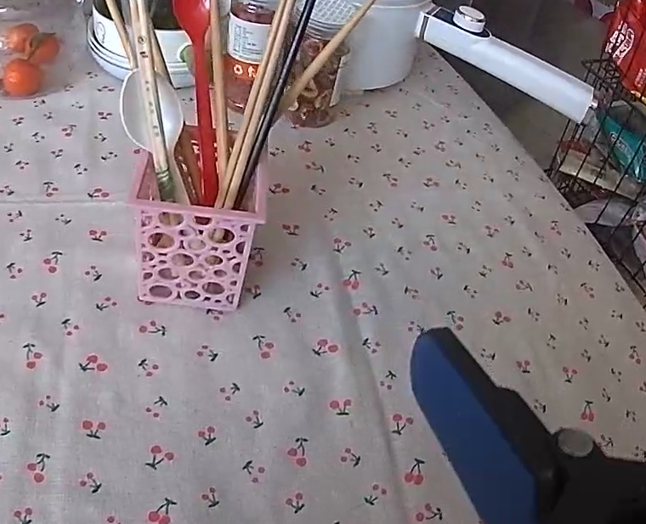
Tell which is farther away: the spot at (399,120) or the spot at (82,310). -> the spot at (399,120)
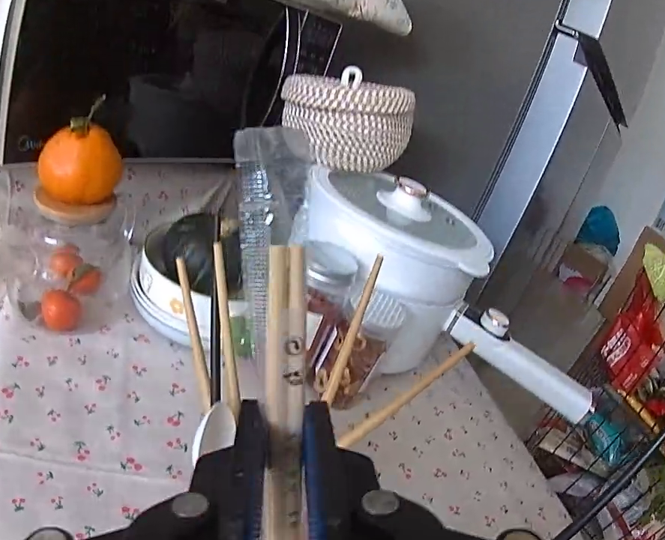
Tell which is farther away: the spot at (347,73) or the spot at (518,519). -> the spot at (347,73)
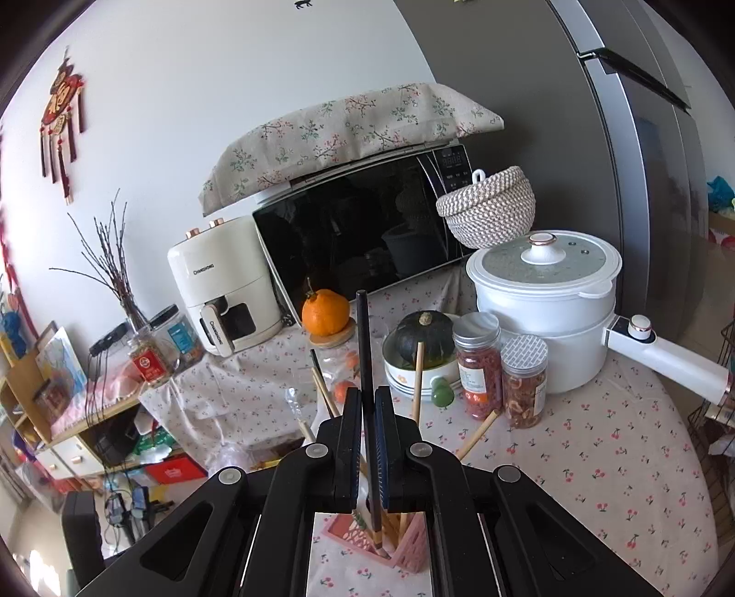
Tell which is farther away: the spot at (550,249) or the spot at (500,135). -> the spot at (500,135)
